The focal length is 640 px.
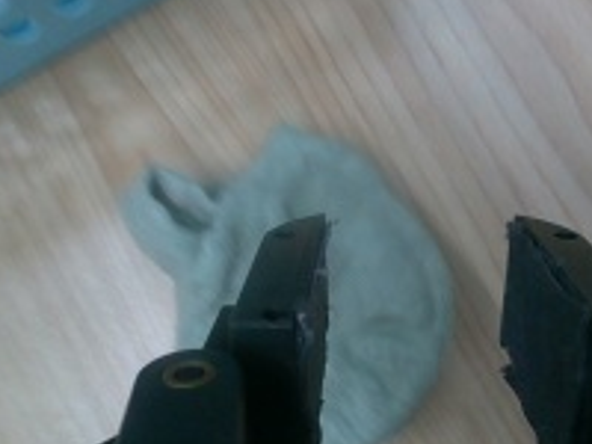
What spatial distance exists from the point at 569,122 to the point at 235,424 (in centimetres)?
14.6

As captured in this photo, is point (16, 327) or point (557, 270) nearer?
point (557, 270)

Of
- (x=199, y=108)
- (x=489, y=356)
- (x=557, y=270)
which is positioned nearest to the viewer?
(x=557, y=270)

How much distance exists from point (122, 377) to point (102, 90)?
81mm

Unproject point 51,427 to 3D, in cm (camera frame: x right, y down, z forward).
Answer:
(-6.5, 5.5, 17.6)

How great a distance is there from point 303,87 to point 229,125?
0.078ft

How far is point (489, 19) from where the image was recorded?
7.17 inches

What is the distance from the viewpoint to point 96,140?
0.618ft

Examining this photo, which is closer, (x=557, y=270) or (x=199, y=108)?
(x=557, y=270)

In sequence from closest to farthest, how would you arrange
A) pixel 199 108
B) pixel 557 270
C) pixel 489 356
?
1. pixel 557 270
2. pixel 489 356
3. pixel 199 108

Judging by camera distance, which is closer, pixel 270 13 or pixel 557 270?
pixel 557 270

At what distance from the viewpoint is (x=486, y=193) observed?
17.4 centimetres

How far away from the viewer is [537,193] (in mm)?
172

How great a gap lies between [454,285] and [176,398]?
0.380ft

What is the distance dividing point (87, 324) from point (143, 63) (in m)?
0.075

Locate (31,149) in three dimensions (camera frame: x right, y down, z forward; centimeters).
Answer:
(-7.5, -2.0, 19.0)

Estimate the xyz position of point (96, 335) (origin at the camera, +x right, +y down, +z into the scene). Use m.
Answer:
(-0.054, 0.031, 0.179)

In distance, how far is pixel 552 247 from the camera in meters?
0.091

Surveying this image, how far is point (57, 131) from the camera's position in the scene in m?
0.190

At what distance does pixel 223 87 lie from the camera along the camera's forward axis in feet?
0.614

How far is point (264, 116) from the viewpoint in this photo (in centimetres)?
18.4

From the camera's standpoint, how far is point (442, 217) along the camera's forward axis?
0.174 metres

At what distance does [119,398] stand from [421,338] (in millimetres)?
83
